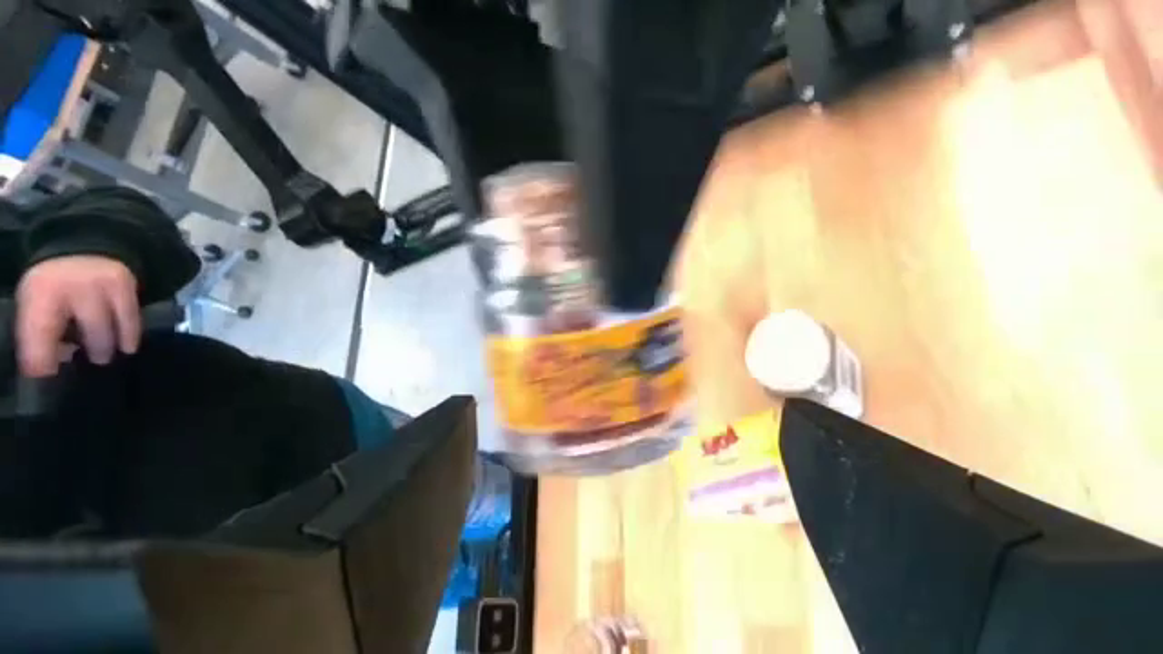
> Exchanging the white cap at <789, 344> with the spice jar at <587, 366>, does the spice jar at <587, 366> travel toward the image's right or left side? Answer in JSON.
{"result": "right"}
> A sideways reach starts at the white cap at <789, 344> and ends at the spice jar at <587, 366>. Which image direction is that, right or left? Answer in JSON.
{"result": "left"}
